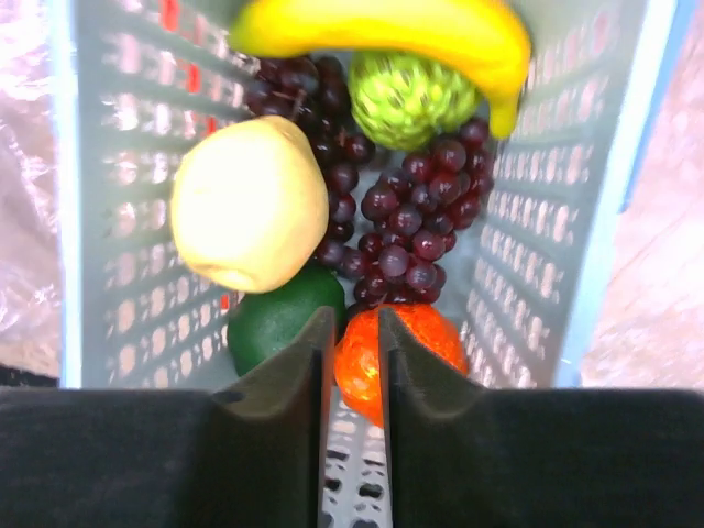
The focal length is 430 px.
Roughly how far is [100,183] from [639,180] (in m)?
0.31

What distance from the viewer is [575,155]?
157 mm

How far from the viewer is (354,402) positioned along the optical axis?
24.3 centimetres

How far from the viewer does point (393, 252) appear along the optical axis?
247 millimetres

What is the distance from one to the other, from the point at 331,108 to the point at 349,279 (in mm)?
110

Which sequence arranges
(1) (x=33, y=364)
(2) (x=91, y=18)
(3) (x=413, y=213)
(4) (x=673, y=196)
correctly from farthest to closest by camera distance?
1. (1) (x=33, y=364)
2. (4) (x=673, y=196)
3. (3) (x=413, y=213)
4. (2) (x=91, y=18)

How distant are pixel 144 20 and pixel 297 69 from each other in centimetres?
8.3

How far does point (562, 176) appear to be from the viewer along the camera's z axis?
16.8 centimetres

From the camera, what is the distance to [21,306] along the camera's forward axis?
368 mm

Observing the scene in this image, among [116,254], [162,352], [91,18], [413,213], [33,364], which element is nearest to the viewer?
[91,18]

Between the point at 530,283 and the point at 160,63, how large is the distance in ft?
0.62

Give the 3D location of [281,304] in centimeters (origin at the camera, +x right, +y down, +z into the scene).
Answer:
(-4.8, 2.1, 26.6)

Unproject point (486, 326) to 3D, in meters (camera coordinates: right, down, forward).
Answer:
(0.072, 0.032, 0.244)

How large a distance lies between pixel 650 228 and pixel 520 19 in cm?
17.5

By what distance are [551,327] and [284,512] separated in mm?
131

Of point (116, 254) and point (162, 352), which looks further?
point (162, 352)

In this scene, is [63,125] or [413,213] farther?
[413,213]

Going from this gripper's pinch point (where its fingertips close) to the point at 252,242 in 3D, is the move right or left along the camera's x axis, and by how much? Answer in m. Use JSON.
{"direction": "left", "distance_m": 0.046}

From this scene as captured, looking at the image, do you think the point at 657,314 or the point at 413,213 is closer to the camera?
the point at 413,213

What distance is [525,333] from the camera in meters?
0.19

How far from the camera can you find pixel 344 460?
23.2 cm

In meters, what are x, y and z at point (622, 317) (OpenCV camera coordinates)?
(0.186, 0.034, 0.303)

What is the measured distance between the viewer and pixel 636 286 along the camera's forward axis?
0.30 metres

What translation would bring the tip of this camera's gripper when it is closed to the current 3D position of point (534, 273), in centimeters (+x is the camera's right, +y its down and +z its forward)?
(7.7, -1.4, 3.8)

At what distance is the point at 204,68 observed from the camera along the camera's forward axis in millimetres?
218

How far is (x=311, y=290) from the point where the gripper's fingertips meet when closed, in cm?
12.6

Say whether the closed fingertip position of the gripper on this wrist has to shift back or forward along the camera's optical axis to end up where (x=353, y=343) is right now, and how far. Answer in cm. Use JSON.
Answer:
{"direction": "forward", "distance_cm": 9.2}
